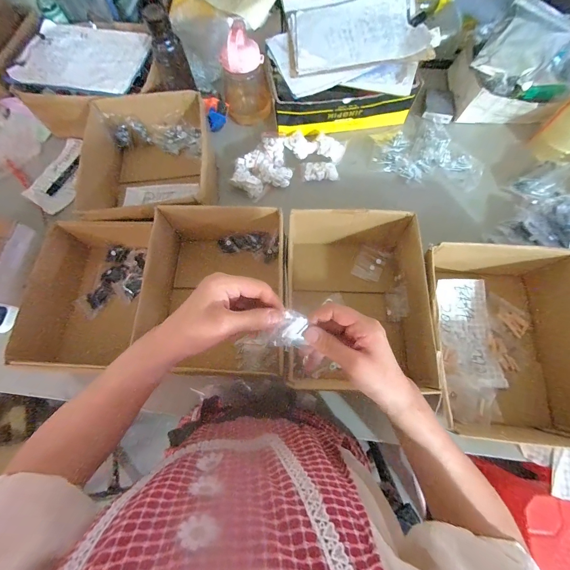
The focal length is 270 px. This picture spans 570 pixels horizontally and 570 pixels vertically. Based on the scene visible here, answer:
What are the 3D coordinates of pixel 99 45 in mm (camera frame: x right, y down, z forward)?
(-451, -582, 654)

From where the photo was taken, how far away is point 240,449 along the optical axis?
0.297 meters

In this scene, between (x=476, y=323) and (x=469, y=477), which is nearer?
(x=469, y=477)

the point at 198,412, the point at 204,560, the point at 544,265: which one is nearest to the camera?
the point at 204,560

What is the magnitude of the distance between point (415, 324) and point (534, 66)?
2.166 ft

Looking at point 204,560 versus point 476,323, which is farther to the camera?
point 476,323

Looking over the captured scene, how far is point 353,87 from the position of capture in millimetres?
623

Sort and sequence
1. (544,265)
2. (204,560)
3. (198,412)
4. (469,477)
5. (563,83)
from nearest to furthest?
(204,560)
(469,477)
(198,412)
(544,265)
(563,83)

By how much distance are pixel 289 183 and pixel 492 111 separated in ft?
1.735

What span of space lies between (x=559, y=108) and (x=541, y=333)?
512 mm

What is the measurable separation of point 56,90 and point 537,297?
1.132 m

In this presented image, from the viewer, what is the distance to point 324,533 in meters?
0.199

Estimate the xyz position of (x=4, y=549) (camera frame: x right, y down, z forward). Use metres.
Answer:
(-0.209, 0.198, 0.201)

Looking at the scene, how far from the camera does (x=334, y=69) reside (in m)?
0.618

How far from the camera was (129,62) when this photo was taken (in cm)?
62.8

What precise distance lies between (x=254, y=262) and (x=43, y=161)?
0.685 m

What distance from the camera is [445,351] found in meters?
0.508

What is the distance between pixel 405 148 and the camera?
67.7 centimetres

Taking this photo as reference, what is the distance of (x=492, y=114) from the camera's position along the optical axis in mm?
666

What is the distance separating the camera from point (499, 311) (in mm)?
531

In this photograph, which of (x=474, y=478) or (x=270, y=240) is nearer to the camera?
(x=474, y=478)

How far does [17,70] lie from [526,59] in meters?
1.181

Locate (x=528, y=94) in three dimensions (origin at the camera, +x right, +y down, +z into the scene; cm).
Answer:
(57.0, -44.5, 62.8)
